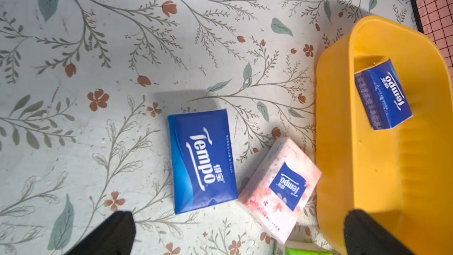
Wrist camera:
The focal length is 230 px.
Must the jaws be moved left so they line up with the dark blue Tempo packet located at (199, 131)? (Y/N)
Y.
Which way must you shift to be aligned with the pink packet located at (277, 192): left or right?
Right.
How much more forward travel do the fingers need to be level with the dark blue Tempo packet located at (199, 131)?
9.3cm.
So how far away from us is the pink packet located at (277, 192) in this picture?
20.3cm.
